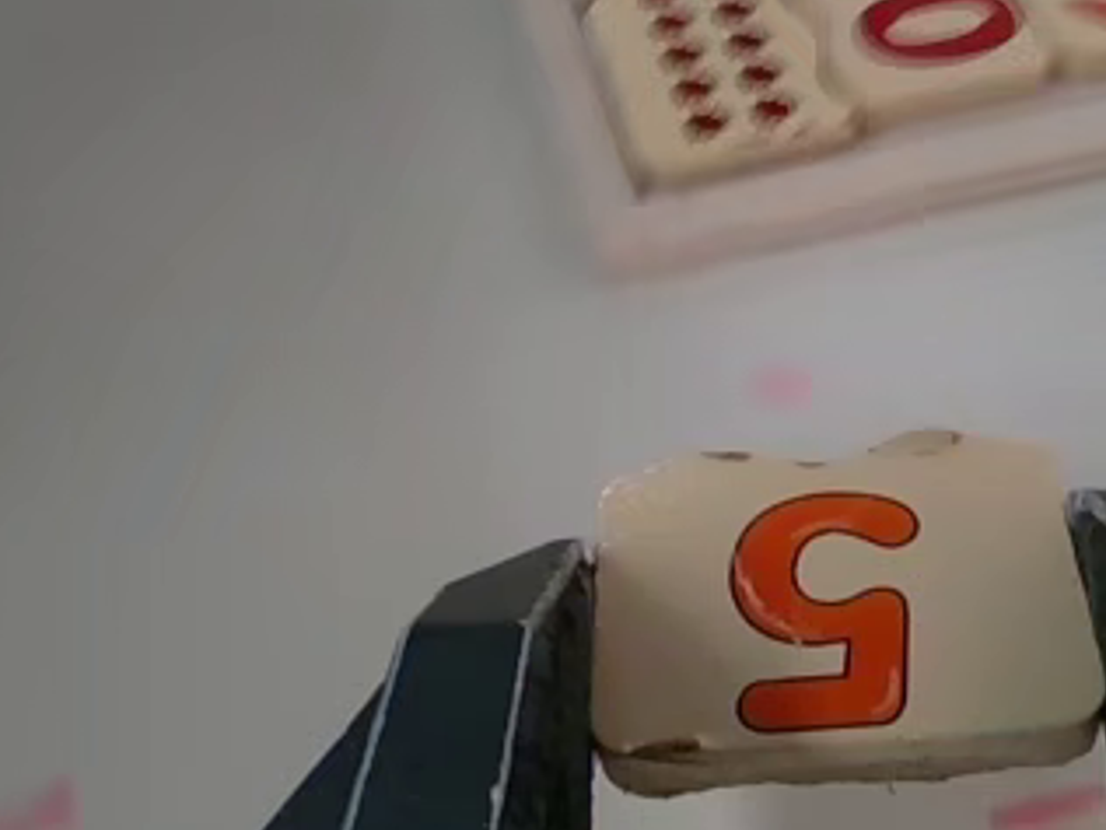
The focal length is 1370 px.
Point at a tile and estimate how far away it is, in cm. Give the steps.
Pixel: (859, 618)
Opposite edges: (832, 462), (852, 777)
Size in pixels = sqrt((852 - 832)^2 + (777 - 462)^2) = 316 px
Physical size: about 2.4 cm
Distance = focal length * physical size / size in pixels = 1370 * 2.4 / 316 = 10.4 cm
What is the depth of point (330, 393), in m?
0.156
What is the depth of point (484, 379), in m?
0.156
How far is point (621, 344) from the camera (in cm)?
15.7
